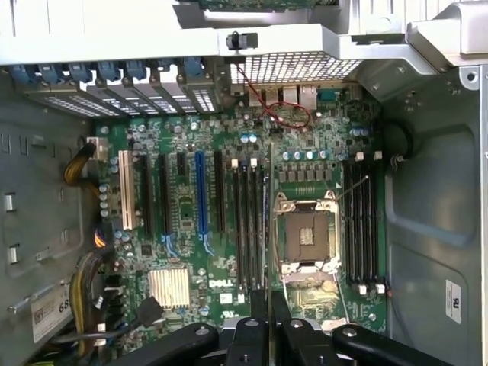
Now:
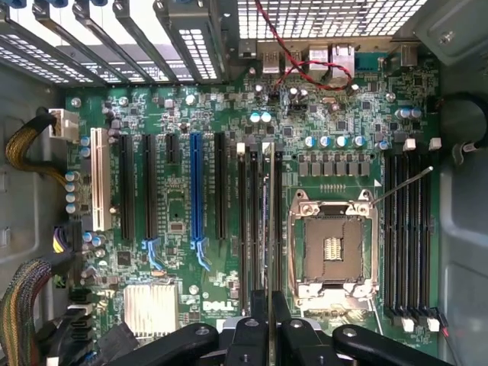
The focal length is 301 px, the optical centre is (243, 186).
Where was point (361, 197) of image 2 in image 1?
[326, 196]
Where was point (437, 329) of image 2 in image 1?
[383, 291]
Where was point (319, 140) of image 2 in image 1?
[293, 155]
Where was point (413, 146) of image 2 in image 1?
[362, 158]
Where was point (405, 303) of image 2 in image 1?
[361, 274]
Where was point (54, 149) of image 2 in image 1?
[89, 167]
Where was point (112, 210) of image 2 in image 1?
[137, 212]
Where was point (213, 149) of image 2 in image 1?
[213, 164]
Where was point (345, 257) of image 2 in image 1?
[315, 242]
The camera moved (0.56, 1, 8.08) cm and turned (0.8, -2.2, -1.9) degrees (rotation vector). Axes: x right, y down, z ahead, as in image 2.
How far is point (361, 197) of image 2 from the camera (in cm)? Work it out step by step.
In image 1: (326, 196)
Lens distortion: small
With the camera's turn undone = (326, 196) rotated by (-0.8, 2.2, 1.9) degrees = (338, 203)
Parallax in x = 338 - 361 = -23 px
Pixels from centre = 338 - 243 = 95 px
Depth = (focal length * move right - pixels from centre * move ahead) / parallax = (301 * 0.56 - 95 * 8.08) / (-23) = (168.56 - 767.6) / (-23) = -599.04 / (-23) = 26.0 cm
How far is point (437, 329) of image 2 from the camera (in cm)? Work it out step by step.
In image 1: (383, 291)
Lens distortion: small
With the camera's turn undone = (383, 291) rotated by (-0.8, 2.2, 1.9) degrees = (394, 303)
Parallax in x = 394 - 437 = -43 px
Pixels from centre = 394 - 243 = 151 px
Depth = (focal length * move right - pixels from centre * move ahead) / parallax = (301 * 0.56 - 151 * 8.08) / (-43) = (168.56 - 1220.08) / (-43) = -1051.52 / (-43) = 24.5 cm
